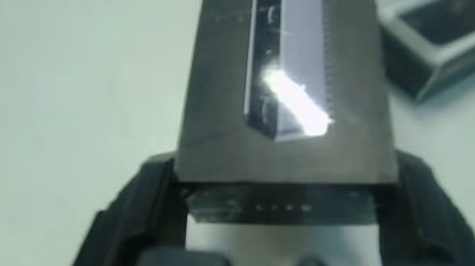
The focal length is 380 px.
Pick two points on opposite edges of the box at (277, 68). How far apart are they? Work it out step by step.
True size: about 5.1 cm
Edge pixels: (191, 68), (382, 68)
Apparent size = 382 - 191 = 191 px
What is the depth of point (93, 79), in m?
0.156
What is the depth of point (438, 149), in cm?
16.1
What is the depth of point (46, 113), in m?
0.145
